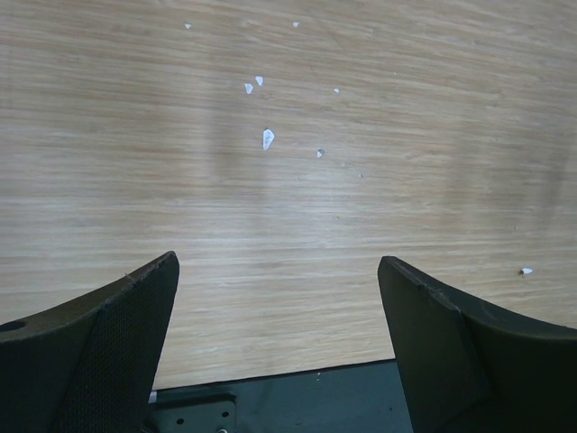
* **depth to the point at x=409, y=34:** 11.9 inches
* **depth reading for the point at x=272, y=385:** 13.5 inches
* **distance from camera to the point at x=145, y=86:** 9.9 inches
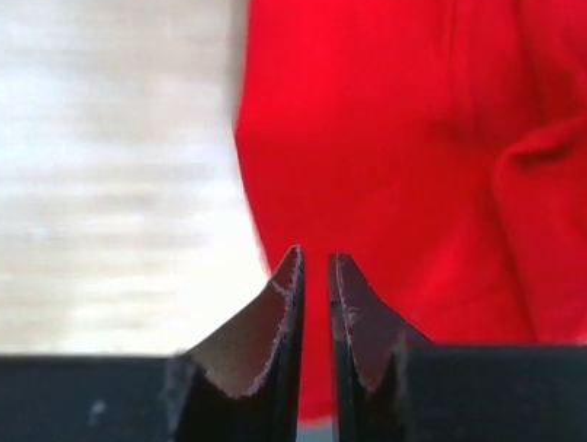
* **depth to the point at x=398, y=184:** 10.8 inches
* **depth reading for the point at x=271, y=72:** 9.6 inches
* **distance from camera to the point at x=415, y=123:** 10.5 inches
